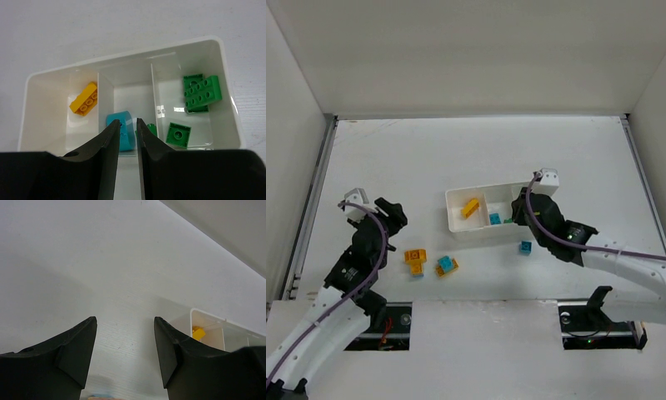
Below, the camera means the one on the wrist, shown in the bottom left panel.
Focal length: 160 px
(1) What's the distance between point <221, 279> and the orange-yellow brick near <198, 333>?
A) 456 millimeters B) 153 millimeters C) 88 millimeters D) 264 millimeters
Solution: D
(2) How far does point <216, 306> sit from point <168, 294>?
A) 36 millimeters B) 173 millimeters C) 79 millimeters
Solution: B
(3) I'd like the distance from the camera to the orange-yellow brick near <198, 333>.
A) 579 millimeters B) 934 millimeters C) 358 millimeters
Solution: C
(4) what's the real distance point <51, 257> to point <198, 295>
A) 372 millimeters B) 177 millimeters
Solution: A
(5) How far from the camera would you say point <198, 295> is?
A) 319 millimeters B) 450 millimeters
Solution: B
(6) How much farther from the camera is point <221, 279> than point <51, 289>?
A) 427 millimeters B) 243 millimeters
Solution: B
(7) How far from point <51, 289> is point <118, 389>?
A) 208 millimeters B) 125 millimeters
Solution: A
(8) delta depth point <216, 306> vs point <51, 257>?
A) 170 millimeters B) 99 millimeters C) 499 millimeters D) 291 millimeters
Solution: A
